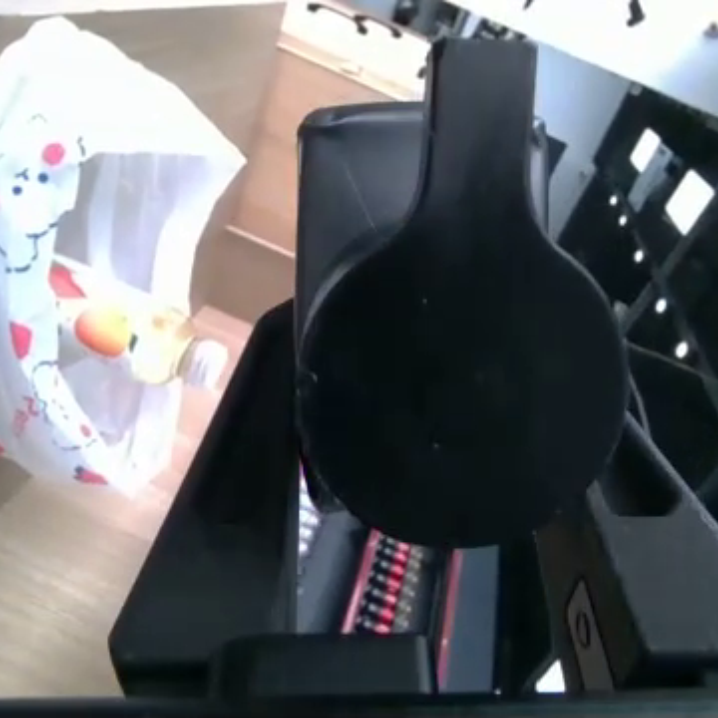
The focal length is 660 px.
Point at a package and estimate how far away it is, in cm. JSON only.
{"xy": [114, 122], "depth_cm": 39.1}
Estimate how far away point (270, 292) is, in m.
1.013
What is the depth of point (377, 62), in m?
0.884
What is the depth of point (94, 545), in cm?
65.7
